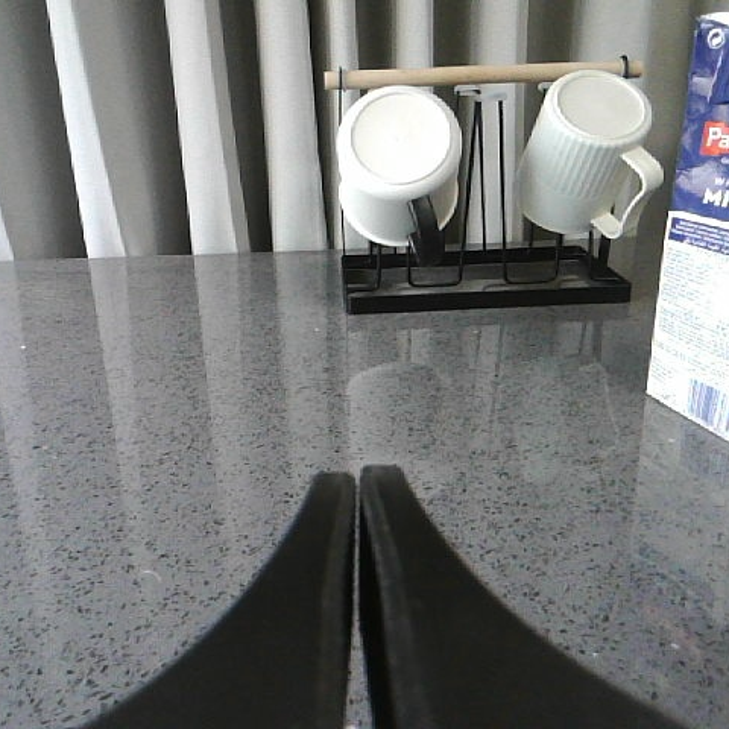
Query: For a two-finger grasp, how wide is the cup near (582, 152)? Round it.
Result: 10 cm
